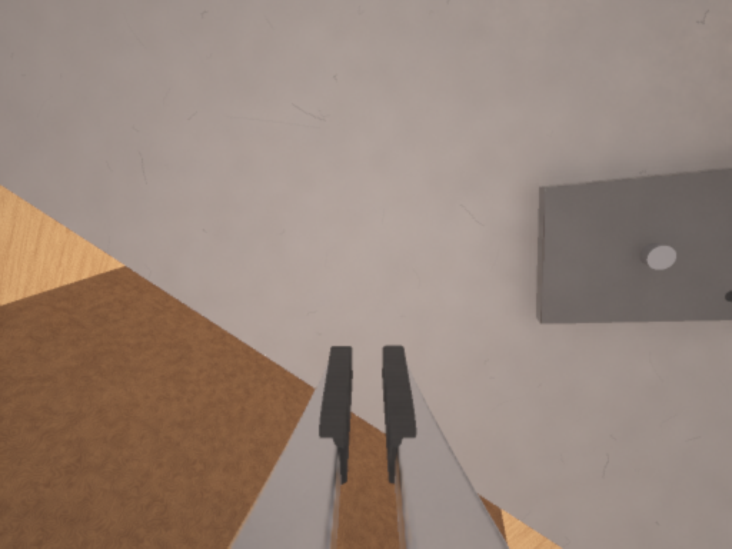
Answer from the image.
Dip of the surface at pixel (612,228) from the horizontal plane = 0 degrees
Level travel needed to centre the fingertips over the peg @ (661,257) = 12 centimetres
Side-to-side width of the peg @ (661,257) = 1 centimetre
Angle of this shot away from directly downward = 21 degrees
